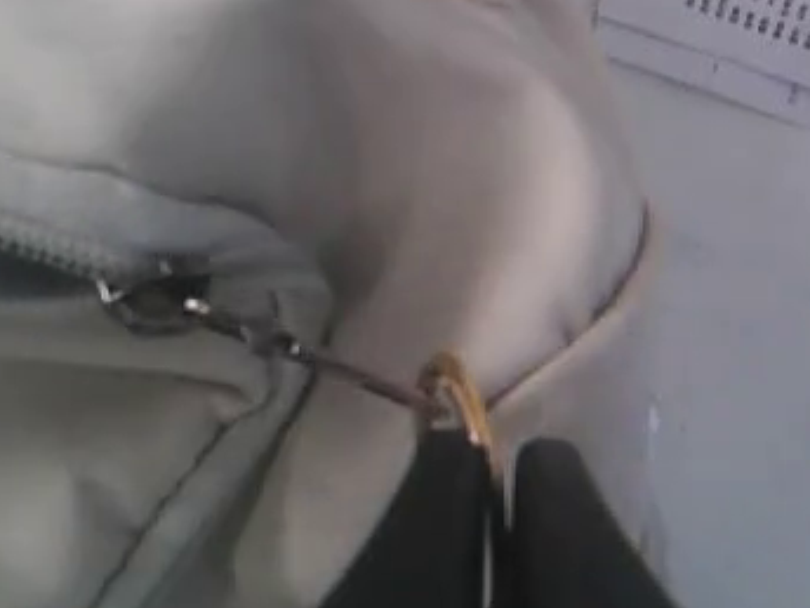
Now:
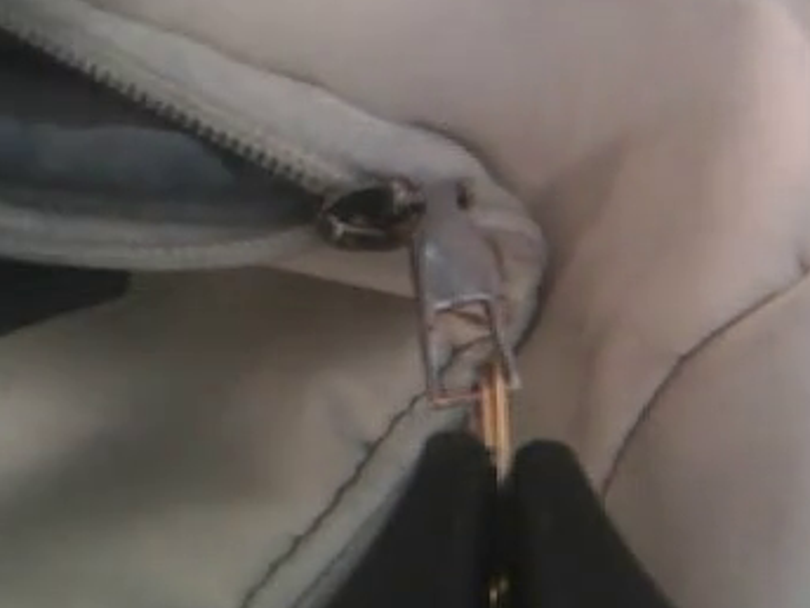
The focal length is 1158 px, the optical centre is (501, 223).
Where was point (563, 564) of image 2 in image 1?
on the gripper
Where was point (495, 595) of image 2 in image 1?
on the gripper
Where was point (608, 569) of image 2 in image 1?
on the gripper
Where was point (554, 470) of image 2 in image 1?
on the gripper
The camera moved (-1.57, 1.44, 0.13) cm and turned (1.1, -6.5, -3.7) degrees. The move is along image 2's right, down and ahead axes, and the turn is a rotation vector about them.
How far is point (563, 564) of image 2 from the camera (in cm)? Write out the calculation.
Same point in image 1: it moves with the camera, so can't triangulate
Estimated depth ≈ 9.1 cm
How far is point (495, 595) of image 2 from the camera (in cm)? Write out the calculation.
Same point in image 1: it moves with the camera, so can't triangulate
Estimated depth ≈ 10.4 cm
